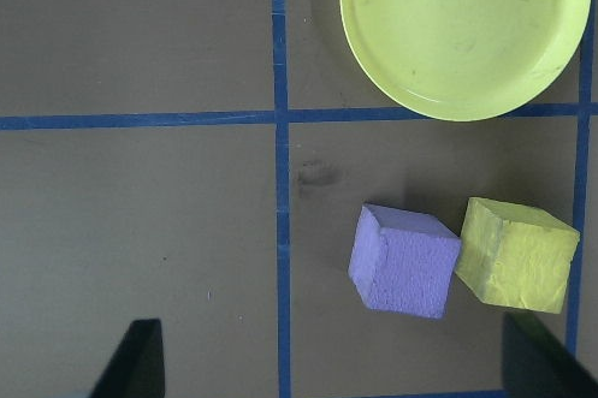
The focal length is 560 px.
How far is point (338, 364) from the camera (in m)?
0.453
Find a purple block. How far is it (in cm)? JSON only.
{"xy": [406, 250], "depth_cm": 37.7}
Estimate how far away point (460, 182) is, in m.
0.439
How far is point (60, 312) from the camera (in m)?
0.434
